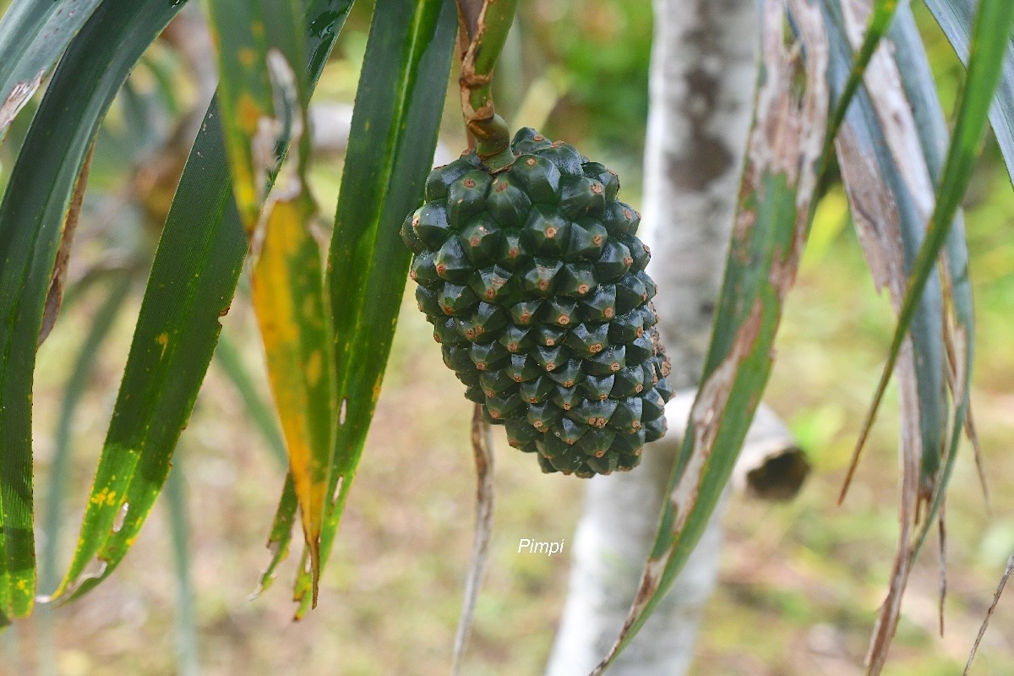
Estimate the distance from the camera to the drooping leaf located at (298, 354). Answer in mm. 493 millimetres.
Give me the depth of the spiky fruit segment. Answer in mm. 625 millimetres.
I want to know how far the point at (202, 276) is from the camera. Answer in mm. 621 millimetres.
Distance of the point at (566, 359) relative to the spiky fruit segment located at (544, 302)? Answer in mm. 34 millimetres.
